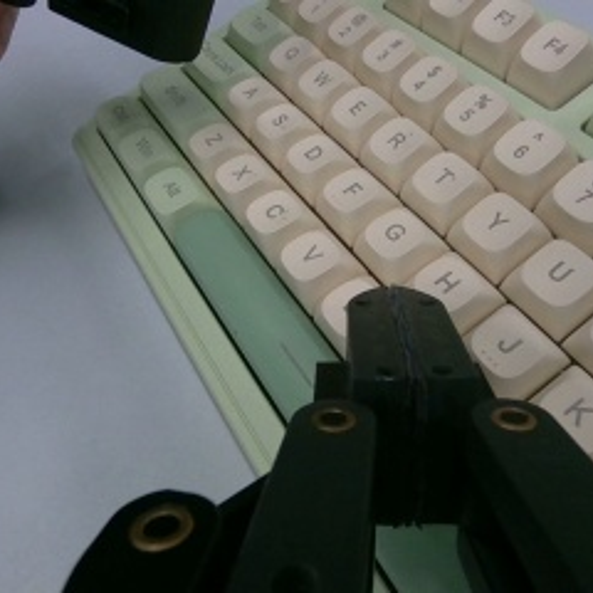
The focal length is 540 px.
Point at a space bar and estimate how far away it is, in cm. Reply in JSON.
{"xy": [282, 347], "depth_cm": 12.3}
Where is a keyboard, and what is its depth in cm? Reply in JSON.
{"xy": [441, 147], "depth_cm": 14.1}
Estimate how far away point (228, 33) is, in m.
0.194
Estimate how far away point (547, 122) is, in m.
0.140
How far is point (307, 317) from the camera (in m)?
0.129
